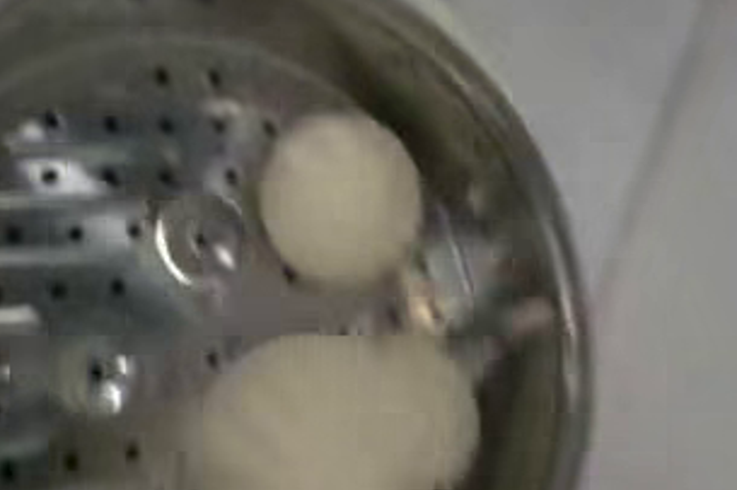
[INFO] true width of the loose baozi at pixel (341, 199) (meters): 0.07
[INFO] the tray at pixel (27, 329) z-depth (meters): 0.32
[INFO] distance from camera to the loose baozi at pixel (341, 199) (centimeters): 34
